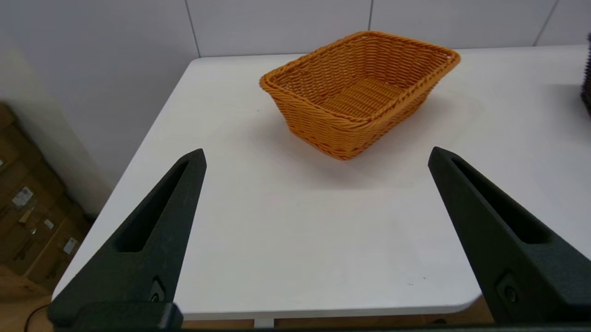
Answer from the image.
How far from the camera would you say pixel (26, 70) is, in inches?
Approximately 31.5 inches.
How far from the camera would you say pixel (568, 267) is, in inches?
Approximately 2.6 inches.
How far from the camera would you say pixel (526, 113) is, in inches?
Approximately 20.3 inches.
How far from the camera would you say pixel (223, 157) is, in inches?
Approximately 17.3 inches.
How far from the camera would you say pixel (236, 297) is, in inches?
Approximately 11.3 inches.
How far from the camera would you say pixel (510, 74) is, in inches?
Approximately 24.6 inches.
